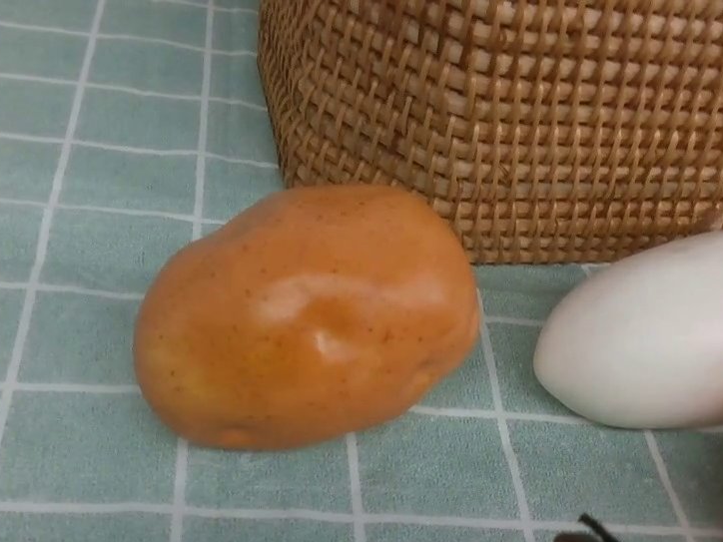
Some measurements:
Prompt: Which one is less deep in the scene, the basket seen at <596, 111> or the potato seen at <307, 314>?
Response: the potato

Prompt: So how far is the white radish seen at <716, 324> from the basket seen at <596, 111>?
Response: roughly 7.8 centimetres

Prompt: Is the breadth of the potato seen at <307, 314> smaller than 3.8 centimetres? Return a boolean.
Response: false

